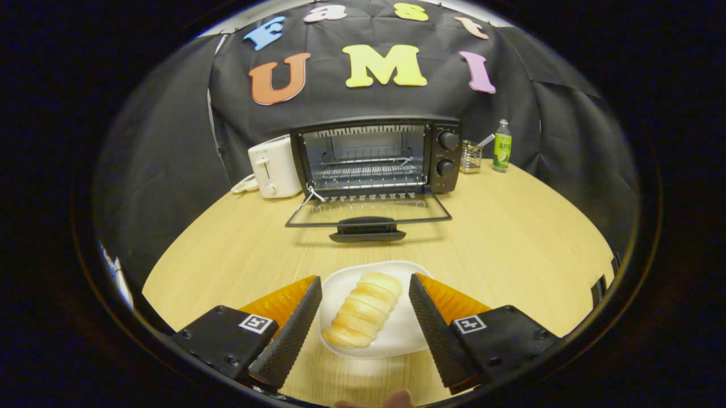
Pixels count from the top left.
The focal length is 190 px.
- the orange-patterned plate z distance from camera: Orange-patterned plate not visible.
- the wooden table @ column 510, row 243 vs the point at column 395, row 100 nearer: The wooden table @ column 510, row 243.
- pixel of the white plate: column 397, row 334
- white toaster position in the image: column 274, row 167
- estimated 3D distance, the point at column 325, row 97 to the point at column 286, row 249: 69.8 centimeters.
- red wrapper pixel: Red wrapper not visible.
- farther item, the point at column 446, row 249 vs the toaster oven: The toaster oven.
